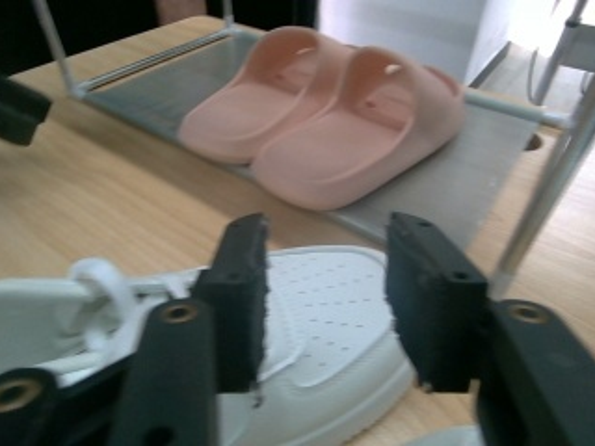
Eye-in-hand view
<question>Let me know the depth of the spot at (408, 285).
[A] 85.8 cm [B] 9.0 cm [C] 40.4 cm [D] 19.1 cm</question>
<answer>[B] 9.0 cm</answer>
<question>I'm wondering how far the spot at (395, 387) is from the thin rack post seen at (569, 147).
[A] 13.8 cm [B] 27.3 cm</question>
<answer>[A] 13.8 cm</answer>
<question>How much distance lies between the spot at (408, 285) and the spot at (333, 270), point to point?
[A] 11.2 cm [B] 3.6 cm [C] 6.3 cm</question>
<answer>[A] 11.2 cm</answer>
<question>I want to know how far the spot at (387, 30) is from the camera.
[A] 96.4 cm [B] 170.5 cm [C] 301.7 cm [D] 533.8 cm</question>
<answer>[B] 170.5 cm</answer>
